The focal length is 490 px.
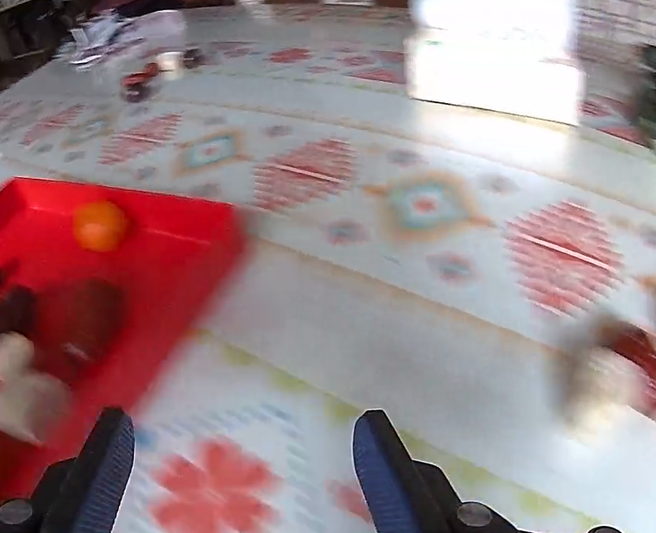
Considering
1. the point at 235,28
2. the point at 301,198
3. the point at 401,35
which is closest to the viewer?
the point at 301,198

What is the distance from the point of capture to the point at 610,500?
16.1 centimetres

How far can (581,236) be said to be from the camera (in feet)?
0.888

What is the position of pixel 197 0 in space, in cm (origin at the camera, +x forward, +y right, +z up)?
(250.3, -70.9, 160.5)

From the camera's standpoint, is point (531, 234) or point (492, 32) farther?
point (492, 32)

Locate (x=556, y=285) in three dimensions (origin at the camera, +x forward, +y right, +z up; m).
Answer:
(0.246, 0.127, -0.009)

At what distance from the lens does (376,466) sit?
0.100m

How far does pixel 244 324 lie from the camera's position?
0.816 feet

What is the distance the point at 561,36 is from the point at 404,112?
0.518 feet

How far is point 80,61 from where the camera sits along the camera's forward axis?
0.683 m

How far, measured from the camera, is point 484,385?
0.209 meters

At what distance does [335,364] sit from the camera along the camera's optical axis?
22.6 cm

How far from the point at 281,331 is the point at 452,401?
0.092m

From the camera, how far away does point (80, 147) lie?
17.17 inches

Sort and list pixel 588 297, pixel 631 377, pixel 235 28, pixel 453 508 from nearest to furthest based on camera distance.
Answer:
pixel 453 508, pixel 631 377, pixel 588 297, pixel 235 28

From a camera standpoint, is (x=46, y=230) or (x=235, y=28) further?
(x=235, y=28)

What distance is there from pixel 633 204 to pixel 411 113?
0.196 meters

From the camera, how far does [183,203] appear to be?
10.90 inches

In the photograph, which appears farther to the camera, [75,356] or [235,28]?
[235,28]

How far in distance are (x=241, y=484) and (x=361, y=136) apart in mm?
276

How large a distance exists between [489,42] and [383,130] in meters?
0.120

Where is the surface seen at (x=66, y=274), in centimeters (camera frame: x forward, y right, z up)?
(29.0, -17.4, -0.4)

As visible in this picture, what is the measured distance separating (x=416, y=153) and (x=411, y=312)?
0.488 feet
